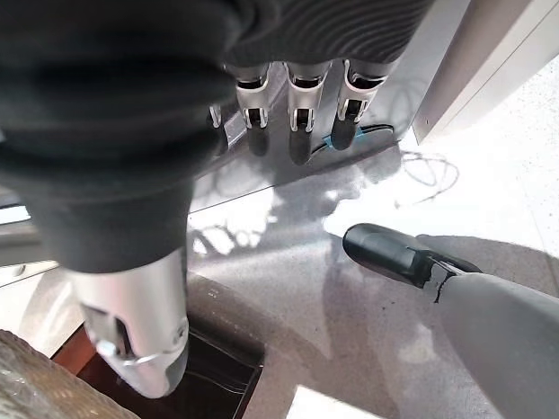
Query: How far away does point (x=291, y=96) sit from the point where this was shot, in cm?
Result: 14.4cm
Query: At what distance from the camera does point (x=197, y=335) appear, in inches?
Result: 19.7in
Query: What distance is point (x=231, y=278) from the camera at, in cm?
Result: 55.6cm
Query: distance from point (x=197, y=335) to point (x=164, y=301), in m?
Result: 0.493m
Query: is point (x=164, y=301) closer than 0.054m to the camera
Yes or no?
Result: no
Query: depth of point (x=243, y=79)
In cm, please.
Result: 12.9cm
